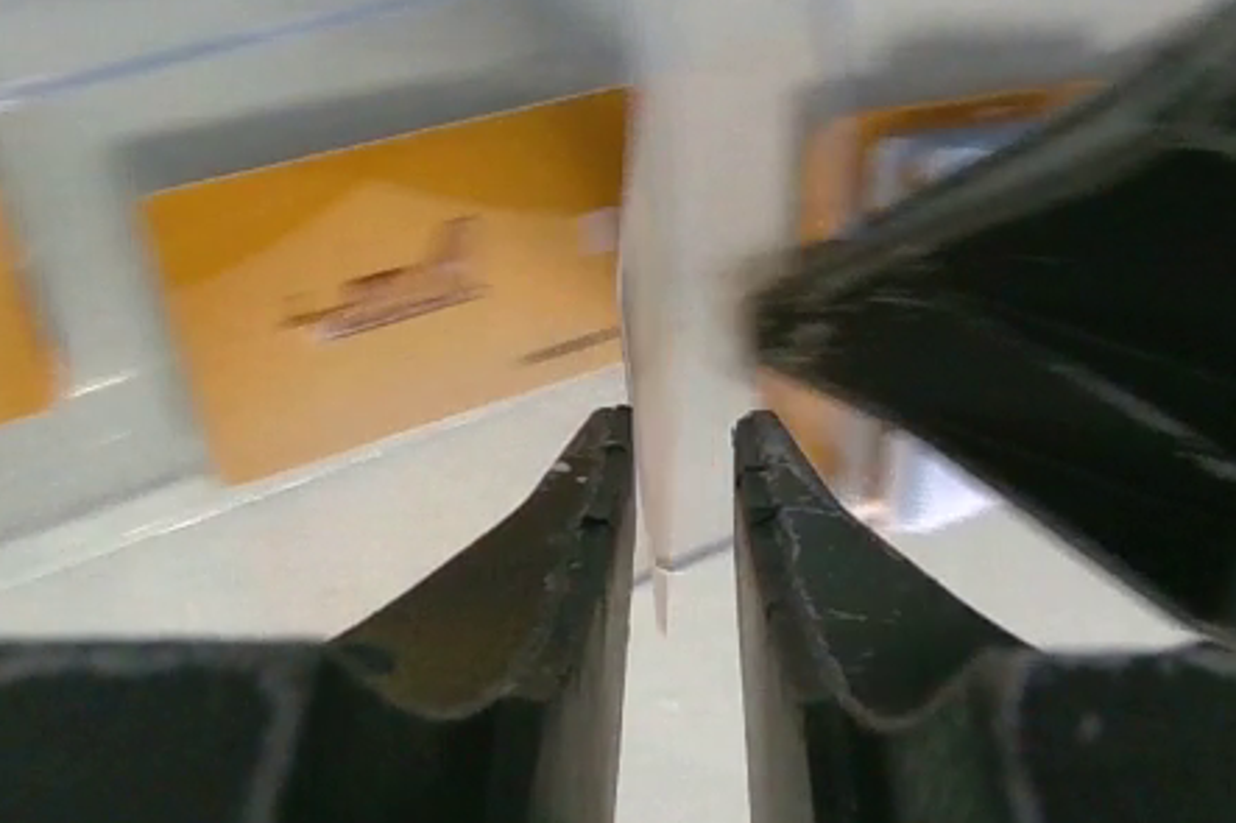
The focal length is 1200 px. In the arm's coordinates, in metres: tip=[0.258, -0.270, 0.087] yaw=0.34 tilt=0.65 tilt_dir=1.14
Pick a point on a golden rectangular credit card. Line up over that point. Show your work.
Golden rectangular credit card: at (389, 269)
Where the gripper would land: (478, 233)
Error right in the image ≈ -0.017 m
Error up in the image ≈ -0.003 m
Image right, in the arm's axes = (cos(yaw), sin(yaw)) = (cos(0.34), sin(0.34)) = (0.943, 0.333)
Image up, in the arm's axes = (-sin(yaw), cos(yaw)) = (-0.333, 0.943)
Move = error right * image right + error up * image up = -0.017 * (0.943, 0.333) + (-0.003) * (-0.333, 0.943) = (-0.015, -0.008) m
New position = tip + move = (0.258, -0.270) + (-0.015, -0.008) = (0.243, -0.278) m
Length of the move = sqrt((-0.015)^2 + (-0.008)^2) = 0.017 m
Lined up before moving (within 0.02 m)? 0.017 < 0.02, so yes
